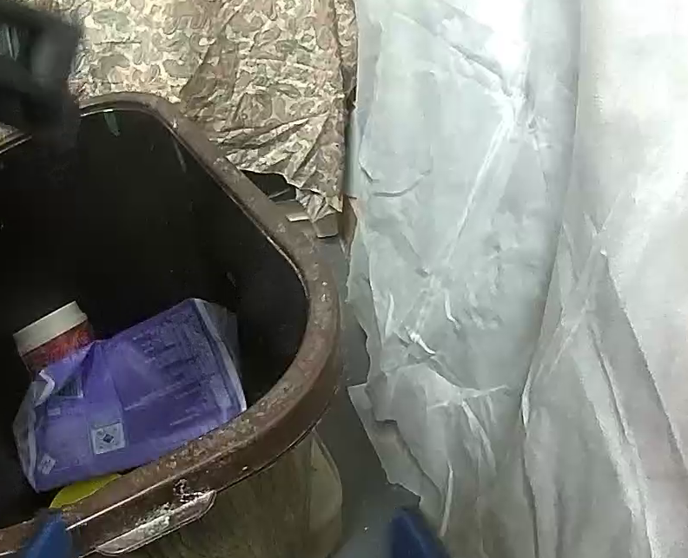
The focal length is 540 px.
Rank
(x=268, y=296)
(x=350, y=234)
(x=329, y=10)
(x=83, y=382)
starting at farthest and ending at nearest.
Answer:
(x=350, y=234), (x=329, y=10), (x=83, y=382), (x=268, y=296)

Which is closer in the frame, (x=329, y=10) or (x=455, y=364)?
(x=455, y=364)

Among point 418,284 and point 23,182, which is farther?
point 418,284

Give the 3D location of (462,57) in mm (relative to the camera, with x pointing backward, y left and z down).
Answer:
(-336, -85, -151)

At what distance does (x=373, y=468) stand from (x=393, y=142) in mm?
422

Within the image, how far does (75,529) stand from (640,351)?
7.84 inches

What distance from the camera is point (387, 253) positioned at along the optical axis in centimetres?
51.0

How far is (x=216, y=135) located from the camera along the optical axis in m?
0.773

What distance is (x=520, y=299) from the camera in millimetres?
343

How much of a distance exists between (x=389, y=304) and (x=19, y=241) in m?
0.343

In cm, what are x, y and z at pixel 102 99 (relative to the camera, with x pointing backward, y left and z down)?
(-34.6, 16.6, -13.7)

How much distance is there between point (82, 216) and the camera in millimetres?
382

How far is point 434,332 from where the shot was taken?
46.4cm

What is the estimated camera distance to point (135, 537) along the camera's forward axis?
0.505 feet

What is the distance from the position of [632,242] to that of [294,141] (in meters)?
0.700

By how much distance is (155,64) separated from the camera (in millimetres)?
655

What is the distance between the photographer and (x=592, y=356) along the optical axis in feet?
0.650

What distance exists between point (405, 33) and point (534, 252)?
0.192m

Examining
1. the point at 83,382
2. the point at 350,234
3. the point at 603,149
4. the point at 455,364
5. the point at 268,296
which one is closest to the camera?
the point at 603,149

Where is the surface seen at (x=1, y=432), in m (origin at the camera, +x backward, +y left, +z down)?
(-0.308, 0.239, 0.103)

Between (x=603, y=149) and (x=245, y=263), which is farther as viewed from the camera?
(x=245, y=263)

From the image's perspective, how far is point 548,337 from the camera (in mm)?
246

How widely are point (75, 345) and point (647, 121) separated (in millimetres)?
397
